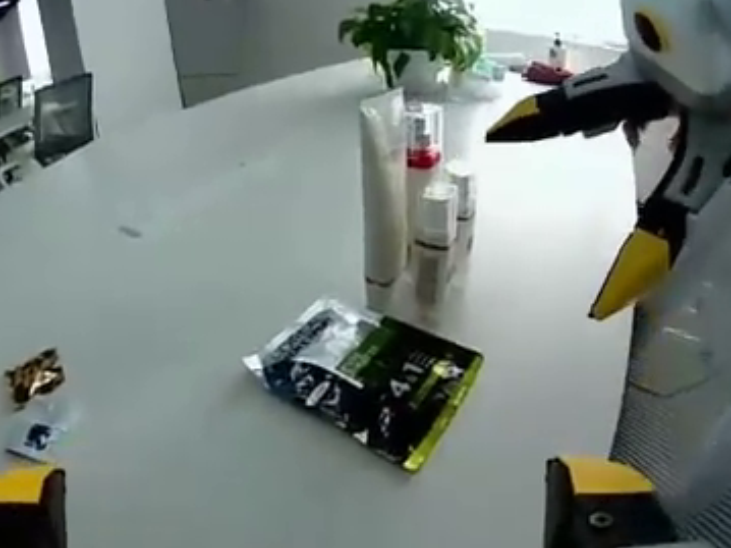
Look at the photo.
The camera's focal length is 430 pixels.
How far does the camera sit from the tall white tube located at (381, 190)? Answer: approx. 317 mm
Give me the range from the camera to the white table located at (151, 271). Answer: approx. 447 mm
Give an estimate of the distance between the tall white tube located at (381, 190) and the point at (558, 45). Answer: approx. 1577 mm
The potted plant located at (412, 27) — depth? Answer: approx. 971 mm
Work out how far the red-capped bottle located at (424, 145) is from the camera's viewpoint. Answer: approx. 352 mm
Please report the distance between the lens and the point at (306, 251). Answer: approx. 472 mm
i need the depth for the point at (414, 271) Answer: approx. 346 mm
